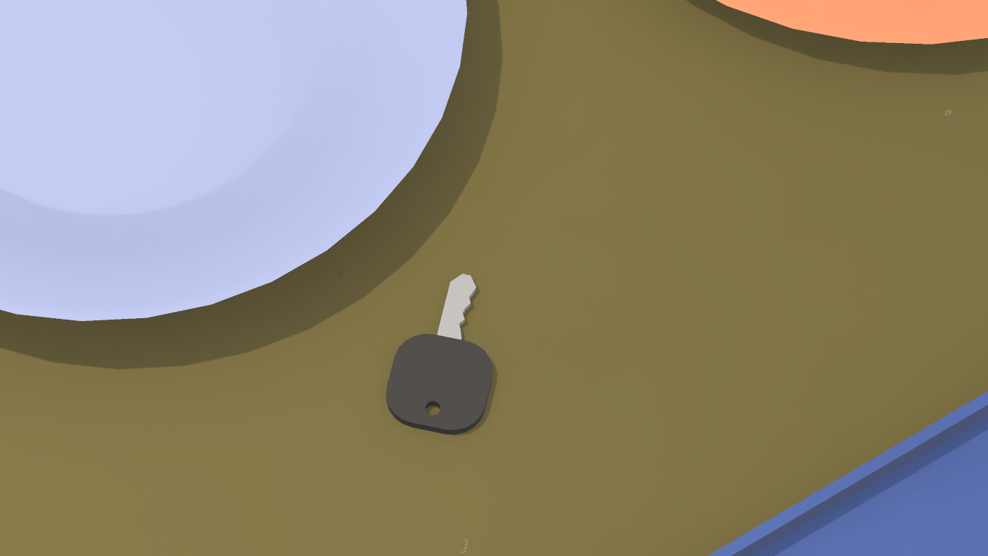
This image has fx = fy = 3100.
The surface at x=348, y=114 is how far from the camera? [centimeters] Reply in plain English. The camera is 82.6 cm from the surface at x=348, y=114.
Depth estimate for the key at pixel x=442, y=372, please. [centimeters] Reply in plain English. 80.0 cm, roughly.
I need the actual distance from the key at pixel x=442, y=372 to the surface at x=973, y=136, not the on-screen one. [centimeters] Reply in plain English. Around 16.1 cm.
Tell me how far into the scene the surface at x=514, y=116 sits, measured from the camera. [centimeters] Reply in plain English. 83.9 cm.
